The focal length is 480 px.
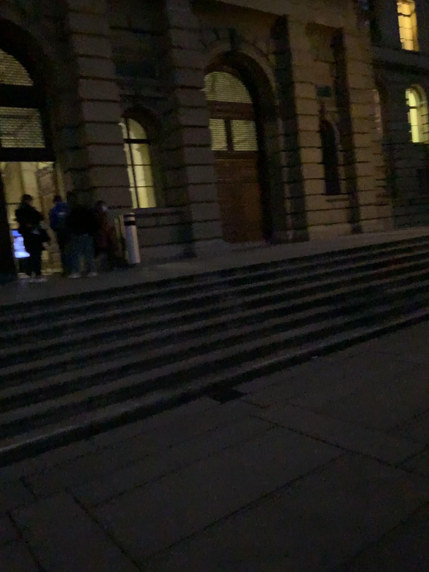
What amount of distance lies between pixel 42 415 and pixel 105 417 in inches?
23.5

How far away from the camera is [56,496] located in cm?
322

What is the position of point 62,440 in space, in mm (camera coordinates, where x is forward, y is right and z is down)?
(4145, -1312, 1395)

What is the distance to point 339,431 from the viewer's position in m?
3.70

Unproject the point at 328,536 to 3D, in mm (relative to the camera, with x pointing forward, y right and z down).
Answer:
(2467, 595, 1328)

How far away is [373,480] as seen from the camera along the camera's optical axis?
2943 millimetres

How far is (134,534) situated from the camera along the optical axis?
2691mm

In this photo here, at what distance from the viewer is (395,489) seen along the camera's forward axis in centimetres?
281

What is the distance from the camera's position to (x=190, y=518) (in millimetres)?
2779

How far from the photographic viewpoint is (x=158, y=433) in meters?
4.09

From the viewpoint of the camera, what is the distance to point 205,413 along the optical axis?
4449mm

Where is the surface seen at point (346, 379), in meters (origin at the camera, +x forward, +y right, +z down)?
(4.83, 1.35, 1.01)

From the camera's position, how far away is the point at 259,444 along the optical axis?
12.0 feet

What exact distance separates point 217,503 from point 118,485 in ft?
2.50
